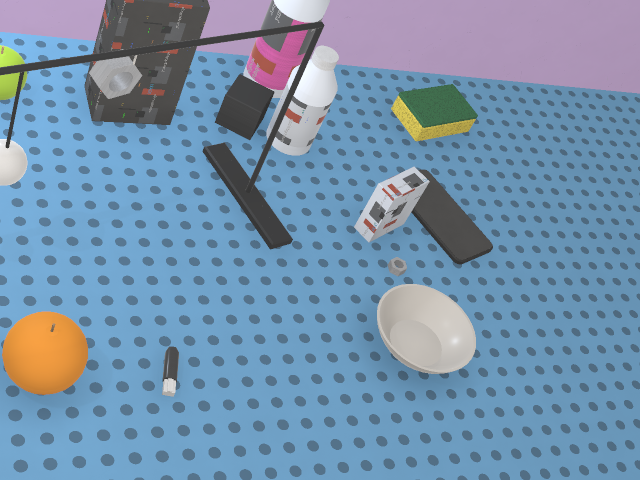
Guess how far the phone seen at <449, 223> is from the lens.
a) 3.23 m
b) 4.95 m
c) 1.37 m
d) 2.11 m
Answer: c
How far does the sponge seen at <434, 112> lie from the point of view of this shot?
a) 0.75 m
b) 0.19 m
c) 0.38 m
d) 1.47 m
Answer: d
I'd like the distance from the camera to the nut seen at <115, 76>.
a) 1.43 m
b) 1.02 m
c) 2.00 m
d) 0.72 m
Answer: b
